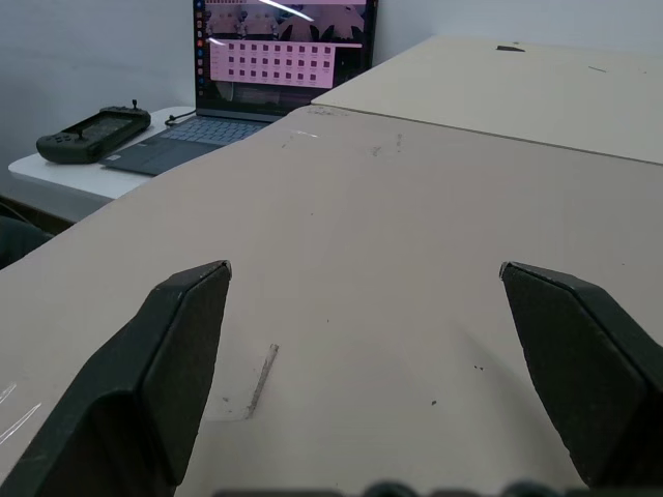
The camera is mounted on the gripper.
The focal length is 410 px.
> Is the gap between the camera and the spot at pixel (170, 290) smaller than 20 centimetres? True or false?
True
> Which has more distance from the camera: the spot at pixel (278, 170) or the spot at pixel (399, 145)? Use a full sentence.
When the spot at pixel (399, 145) and the spot at pixel (278, 170) are compared by camera distance, the farther is the spot at pixel (399, 145).
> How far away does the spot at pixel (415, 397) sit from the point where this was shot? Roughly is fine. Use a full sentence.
Relative to the camera, the spot at pixel (415, 397) sits at a depth of 11 centimetres.
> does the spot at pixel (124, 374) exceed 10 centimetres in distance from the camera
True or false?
False
